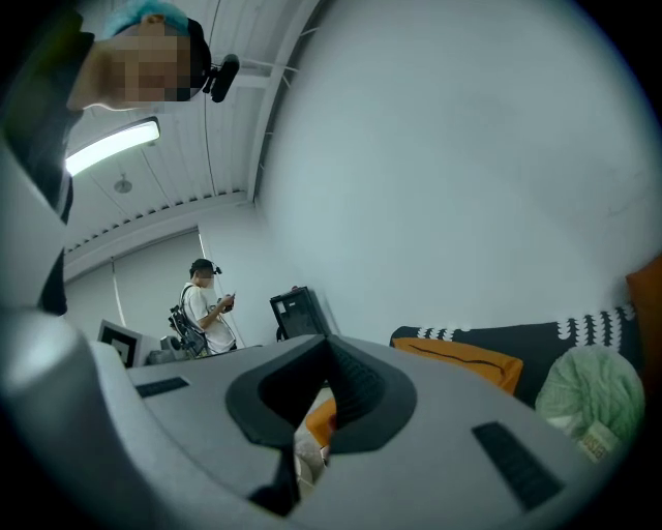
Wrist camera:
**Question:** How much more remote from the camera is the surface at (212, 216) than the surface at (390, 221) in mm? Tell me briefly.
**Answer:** Close to 1432 millimetres.

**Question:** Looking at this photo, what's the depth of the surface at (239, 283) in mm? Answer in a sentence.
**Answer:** The depth is 2112 millimetres.

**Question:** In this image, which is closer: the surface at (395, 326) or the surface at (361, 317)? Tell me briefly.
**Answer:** The surface at (395, 326).

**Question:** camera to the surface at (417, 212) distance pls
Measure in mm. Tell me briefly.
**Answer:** Somewhere near 579 millimetres.

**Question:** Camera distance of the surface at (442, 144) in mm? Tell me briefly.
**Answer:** 406 millimetres, roughly.

